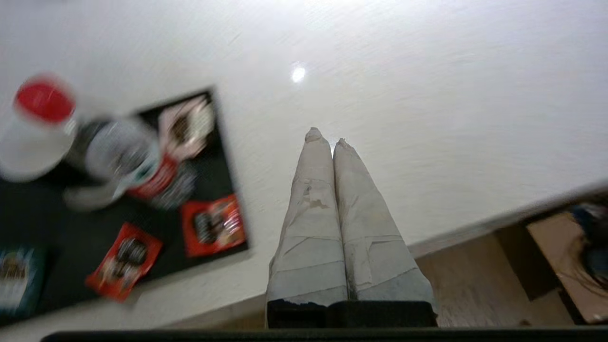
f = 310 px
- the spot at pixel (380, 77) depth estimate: 44.8 centimeters
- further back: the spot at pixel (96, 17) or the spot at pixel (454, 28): the spot at pixel (96, 17)
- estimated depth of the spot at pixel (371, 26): 48.4 centimeters
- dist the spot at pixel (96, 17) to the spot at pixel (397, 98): 55.7 centimeters
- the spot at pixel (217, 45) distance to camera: 50.1 centimeters
